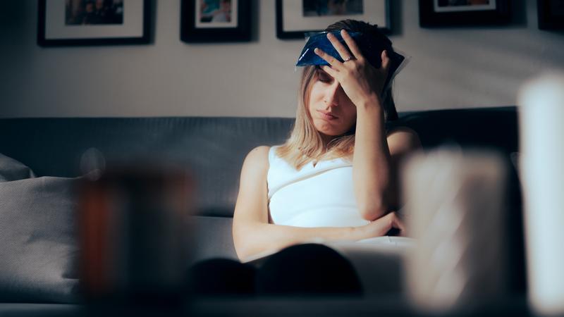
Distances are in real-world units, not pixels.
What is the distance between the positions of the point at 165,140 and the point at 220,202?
0.29m

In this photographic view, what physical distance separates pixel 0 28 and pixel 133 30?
0.58 metres

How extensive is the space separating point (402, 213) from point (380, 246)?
38 centimetres

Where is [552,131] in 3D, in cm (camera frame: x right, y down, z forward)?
(16, -2, 30)

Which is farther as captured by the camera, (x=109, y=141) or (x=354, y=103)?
(x=109, y=141)

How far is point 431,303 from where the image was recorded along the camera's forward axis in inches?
13.5

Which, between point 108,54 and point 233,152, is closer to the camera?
point 233,152

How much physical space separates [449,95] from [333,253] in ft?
4.60

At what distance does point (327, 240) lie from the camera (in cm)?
115

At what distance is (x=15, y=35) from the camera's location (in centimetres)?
212

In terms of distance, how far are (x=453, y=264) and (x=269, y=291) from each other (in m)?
0.39

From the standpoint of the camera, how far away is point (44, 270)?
4.25 feet

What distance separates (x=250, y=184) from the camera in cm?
141

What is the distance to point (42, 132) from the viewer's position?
5.85ft

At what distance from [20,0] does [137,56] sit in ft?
1.82

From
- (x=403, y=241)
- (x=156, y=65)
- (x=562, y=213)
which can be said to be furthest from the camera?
(x=156, y=65)

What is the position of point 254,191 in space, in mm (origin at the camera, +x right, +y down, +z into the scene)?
(-74, 87, 1396)

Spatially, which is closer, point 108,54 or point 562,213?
point 562,213

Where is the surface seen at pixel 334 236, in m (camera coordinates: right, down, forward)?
(0.12, 0.17, 1.16)

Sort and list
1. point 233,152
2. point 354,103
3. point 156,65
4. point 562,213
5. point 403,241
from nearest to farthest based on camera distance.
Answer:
point 562,213, point 403,241, point 354,103, point 233,152, point 156,65

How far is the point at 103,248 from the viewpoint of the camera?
34 centimetres

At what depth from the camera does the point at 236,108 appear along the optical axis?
2.02 m

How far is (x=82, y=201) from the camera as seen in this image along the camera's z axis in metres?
0.34
